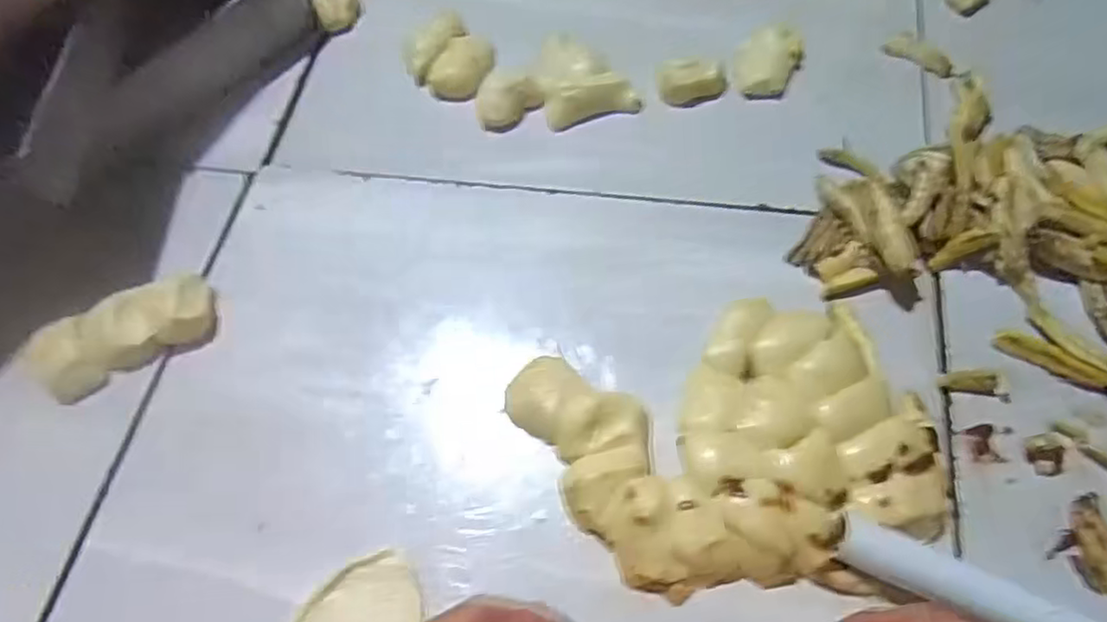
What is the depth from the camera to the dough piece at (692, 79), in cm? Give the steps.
Opposite edges: (656, 82), (727, 82)
Real span parallel to the image plane ~ 5.5 cm
Span in pixels = 727 - 656 = 71 px
Focal length ~ 680 px
Distance = focal length * real span / span in pixels = 680 * 5.5 / 71 = 52.7 cm
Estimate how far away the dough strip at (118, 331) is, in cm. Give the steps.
Opposite edges: (32, 376), (215, 292)
Real span parallel to the image plane ~ 13.0 cm
Span in pixels = sqrt((215 - 32)**2 + (376 - 292)**2) = 201 px
Distance = focal length * real span / span in pixels = 680 * 13.0 / 201 = 44.0 cm
